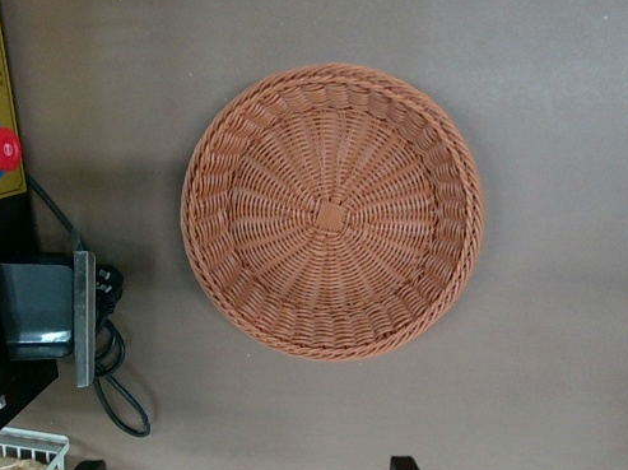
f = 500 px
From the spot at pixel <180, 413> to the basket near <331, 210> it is 33.0 centimetres.
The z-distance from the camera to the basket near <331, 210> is 52.2 centimetres.
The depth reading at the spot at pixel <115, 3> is 50.2 centimetres.
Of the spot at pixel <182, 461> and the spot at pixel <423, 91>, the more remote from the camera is the spot at pixel <182, 461>.
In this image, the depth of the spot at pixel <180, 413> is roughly 61.8 centimetres.
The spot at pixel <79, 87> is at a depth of 52.4 centimetres.
